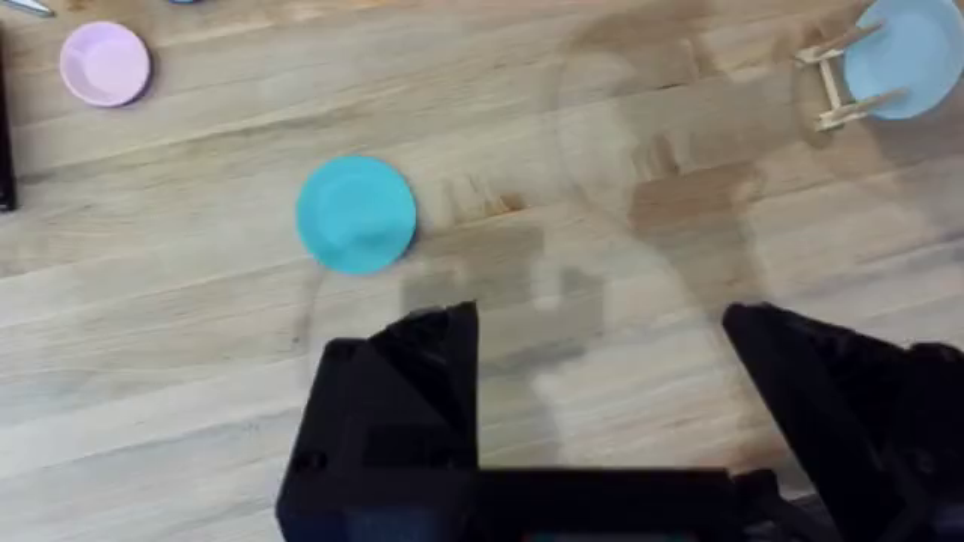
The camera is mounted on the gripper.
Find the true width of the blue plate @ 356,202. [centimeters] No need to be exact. 11 cm
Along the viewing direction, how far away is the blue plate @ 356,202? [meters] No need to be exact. 0.54 m
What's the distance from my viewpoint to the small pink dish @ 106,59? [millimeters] 521 mm
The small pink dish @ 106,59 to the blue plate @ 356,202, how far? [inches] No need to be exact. 11 in
